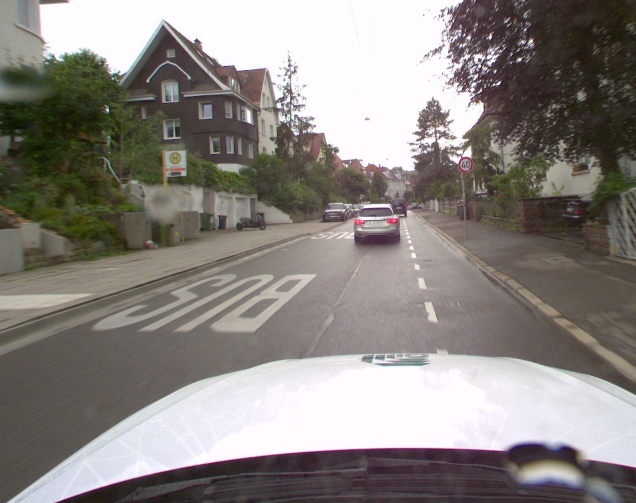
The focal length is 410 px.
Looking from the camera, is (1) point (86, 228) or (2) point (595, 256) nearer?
(2) point (595, 256)

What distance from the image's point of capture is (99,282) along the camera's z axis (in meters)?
8.16

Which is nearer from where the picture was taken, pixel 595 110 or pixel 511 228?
pixel 595 110

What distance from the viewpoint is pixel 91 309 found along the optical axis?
21.6 ft

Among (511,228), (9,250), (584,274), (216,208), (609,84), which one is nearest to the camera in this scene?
(584,274)

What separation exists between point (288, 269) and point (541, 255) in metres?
5.71

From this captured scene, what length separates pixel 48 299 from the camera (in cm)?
694

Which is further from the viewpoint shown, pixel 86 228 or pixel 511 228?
pixel 511 228

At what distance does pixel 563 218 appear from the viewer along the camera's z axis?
12734 millimetres

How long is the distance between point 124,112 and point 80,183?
365cm

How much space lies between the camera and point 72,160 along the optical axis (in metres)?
16.0

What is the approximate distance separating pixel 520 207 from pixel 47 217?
14351mm

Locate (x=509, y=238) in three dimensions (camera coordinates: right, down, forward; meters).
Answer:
(5.85, -0.34, 11.75)

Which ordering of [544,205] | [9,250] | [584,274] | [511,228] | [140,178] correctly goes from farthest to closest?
[140,178] > [511,228] > [544,205] > [9,250] > [584,274]

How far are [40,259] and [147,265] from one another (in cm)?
304

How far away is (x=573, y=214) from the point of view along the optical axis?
35.4 feet

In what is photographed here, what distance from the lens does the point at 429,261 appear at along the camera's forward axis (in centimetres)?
995

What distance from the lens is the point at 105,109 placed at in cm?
1484

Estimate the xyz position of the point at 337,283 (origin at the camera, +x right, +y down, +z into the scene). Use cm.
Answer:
(43, 56, 785)

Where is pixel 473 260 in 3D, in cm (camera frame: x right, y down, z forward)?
(374, 24, 939)

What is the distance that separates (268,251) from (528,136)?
8.22 metres

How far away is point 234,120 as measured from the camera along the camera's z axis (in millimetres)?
36717

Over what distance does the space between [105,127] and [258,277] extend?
9829 mm
